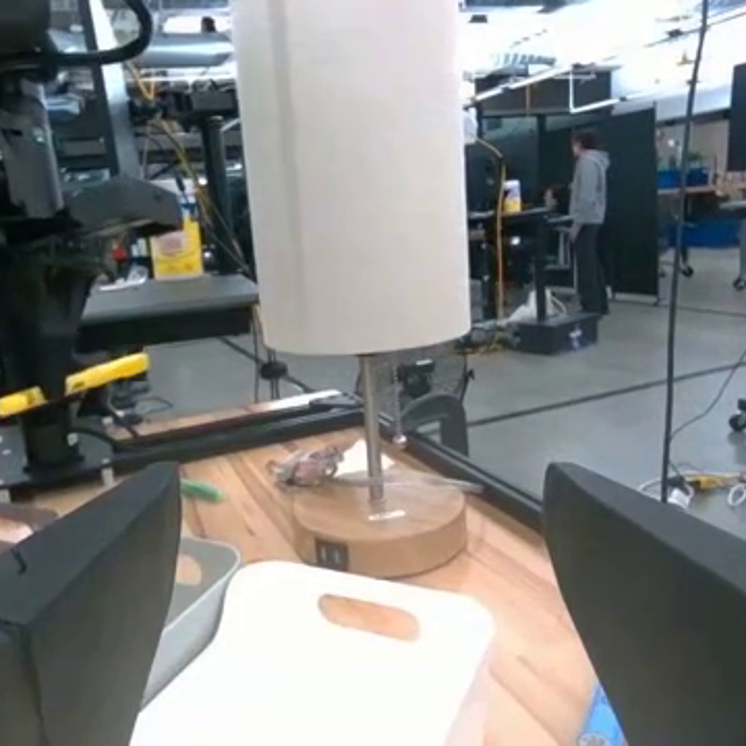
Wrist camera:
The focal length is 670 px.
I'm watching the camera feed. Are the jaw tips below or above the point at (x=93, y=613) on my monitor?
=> above
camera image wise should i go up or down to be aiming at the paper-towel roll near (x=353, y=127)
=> up
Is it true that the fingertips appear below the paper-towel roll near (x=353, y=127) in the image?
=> yes
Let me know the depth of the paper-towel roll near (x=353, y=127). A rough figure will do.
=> 40 cm
